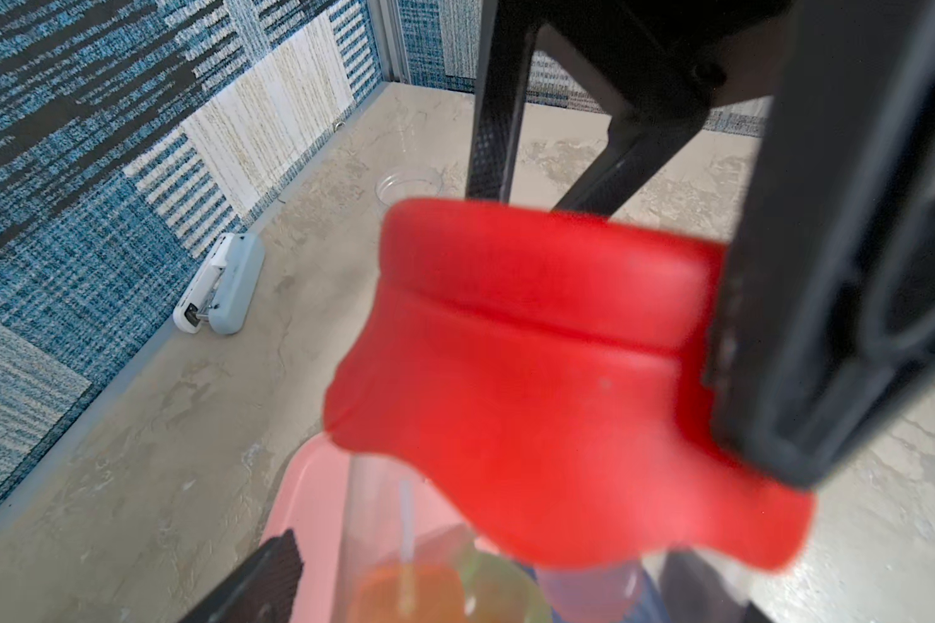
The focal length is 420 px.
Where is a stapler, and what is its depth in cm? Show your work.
Pixel: (219, 283)
Endpoints: (195, 274), (252, 294)
Apparent size = √((252 − 195)² + (294 − 274)²) = 60 px
True size ≈ 5.3 cm
Distance from the camera = focal length × true size ÷ apparent size = 420 × 5.3 ÷ 60 = 37.1 cm
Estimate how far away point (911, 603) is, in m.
0.25
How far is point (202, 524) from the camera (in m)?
0.30
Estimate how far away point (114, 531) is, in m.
0.30
